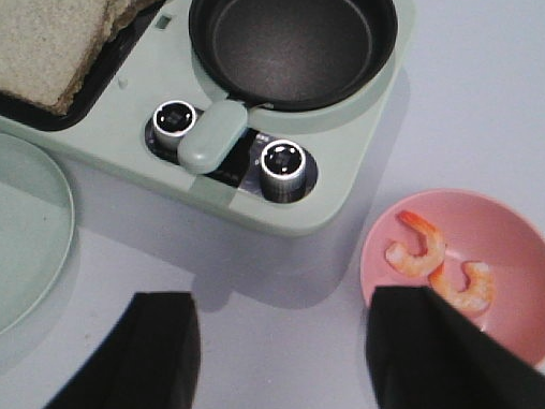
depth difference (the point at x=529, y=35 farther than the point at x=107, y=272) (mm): 101
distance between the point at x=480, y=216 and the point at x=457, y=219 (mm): 15
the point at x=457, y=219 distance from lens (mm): 382
